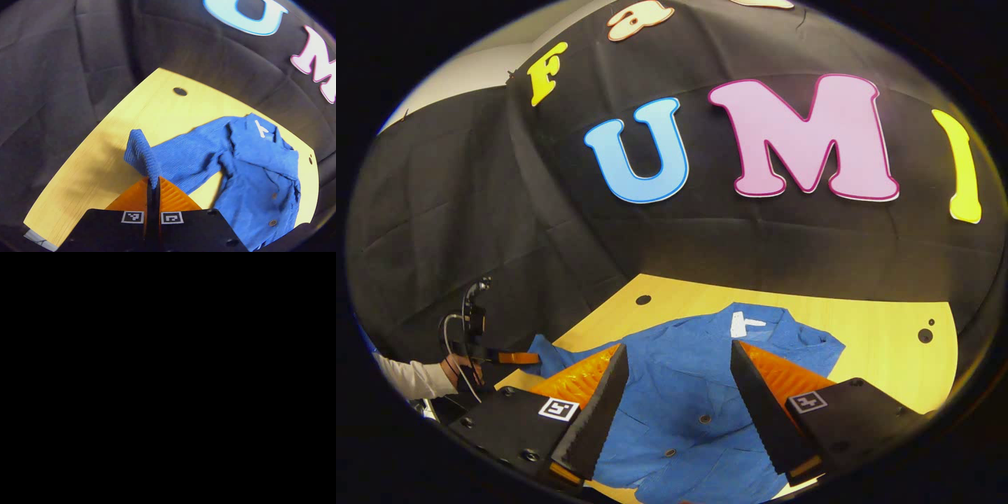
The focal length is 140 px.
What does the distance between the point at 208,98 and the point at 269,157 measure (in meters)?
0.338

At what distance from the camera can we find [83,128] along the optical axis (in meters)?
0.737

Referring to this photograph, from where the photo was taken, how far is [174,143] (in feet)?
1.079

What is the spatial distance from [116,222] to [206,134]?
1.107 feet

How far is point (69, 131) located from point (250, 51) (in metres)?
0.957

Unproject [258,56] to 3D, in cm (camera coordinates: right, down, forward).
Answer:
(35.8, -30.3, 39.8)

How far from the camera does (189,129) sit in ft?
1.275

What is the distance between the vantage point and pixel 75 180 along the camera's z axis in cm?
21.6

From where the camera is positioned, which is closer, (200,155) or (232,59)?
(200,155)

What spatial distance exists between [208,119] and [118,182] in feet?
1.095

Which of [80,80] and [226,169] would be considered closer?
[226,169]

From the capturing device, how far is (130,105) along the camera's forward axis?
0.398 metres

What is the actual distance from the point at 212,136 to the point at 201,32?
427mm

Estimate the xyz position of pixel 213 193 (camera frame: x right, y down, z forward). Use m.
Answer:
(0.103, 0.163, 0.264)

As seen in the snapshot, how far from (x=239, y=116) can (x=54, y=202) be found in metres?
0.660

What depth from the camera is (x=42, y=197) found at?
0.163 meters

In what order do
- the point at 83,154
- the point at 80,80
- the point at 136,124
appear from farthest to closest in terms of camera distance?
the point at 80,80, the point at 136,124, the point at 83,154

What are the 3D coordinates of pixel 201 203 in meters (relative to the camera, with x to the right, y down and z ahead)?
(0.073, 0.177, 0.244)

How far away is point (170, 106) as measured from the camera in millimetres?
437

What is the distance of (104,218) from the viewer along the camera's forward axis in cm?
6.0

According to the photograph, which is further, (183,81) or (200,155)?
(183,81)

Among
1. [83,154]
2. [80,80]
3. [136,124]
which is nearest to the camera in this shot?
[83,154]

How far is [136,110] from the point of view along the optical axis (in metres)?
0.388
